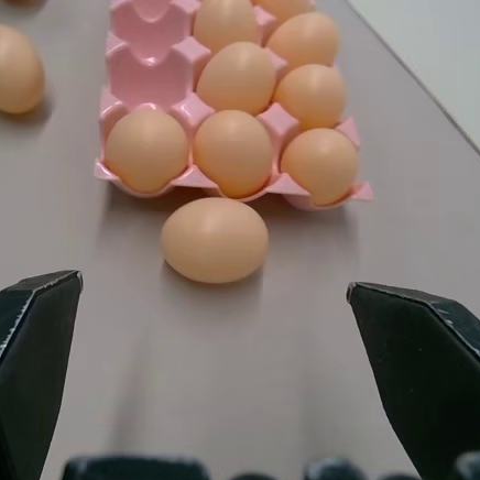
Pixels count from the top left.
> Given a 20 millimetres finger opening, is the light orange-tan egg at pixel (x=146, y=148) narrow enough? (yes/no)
No.
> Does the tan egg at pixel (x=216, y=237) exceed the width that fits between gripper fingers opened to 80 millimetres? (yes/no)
No.
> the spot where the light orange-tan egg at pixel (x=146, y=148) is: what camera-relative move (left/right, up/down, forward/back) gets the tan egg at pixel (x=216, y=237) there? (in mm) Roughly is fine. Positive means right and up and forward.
(-30, 40, 8)
